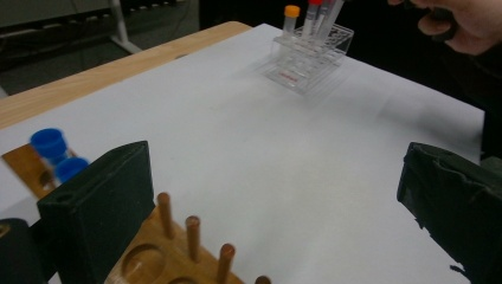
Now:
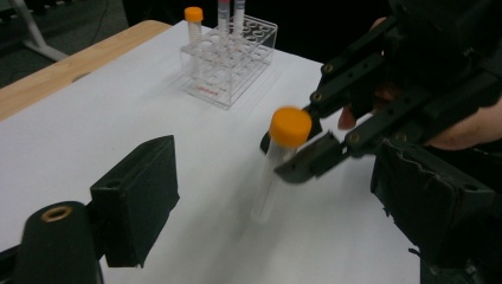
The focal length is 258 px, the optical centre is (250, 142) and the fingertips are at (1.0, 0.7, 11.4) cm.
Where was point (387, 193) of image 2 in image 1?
[475, 85]
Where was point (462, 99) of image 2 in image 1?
out of view
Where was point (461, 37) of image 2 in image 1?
out of view
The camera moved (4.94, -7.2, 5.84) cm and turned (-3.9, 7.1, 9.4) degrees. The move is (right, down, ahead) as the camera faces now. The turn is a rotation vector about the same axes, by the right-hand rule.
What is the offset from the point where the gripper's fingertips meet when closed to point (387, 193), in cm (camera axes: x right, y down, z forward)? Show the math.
Match in image 1: (475, 85)
Lens distortion: small
With the camera's turn undone = (475, 85) rotated by (3.9, -7.1, -9.4) degrees = (416, 41)
Parallax in y = 41 - 193 = -152 px
Pixels from centre = 41 - 142 = -101 px
Depth = (focal length * move down - pixels from centre * move ahead) / parallax = (258 * (-7.2) - (-101) * 5.84) / (-152) = (-1857.6 - (-589.84)) / (-152) = -1267.76 / (-152) = 8.3 cm
Right of the camera = (x - centre x) * depth / focal length = (387 - 250) * 8.3 / 258 = 4.4 cm
Down from the camera = (y - centre y) * depth / focal length = (193 - 142) * 8.3 / 258 = 1.6 cm
From the fingertips = (right, down, depth) - fingertips = (4.4, 1.6, 8.3) - (1.0, 0.7, 11.4) = (3.4, 0.9, -3.1) cm
Between the fingers? maybe
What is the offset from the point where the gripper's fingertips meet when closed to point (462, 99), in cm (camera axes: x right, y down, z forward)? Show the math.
Match in image 1: out of view, so can't triangulate
Depth ≈ 12.5 cm
Right of the camera = (x - centre x) * depth / focal length = (462 - 250) * 12.5 / 258 = 10.3 cm
Down from the camera = (y - centre y) * depth / focal length = (99 - 142) * 12.5 / 258 = -2.1 cm
From the fingertips = (right, down, depth) - fingertips = (10.3, -2.1, 12.5) - (1.0, 0.7, 11.4) = (9.3, -2.8, 1.1) cm
Between the fingers? no
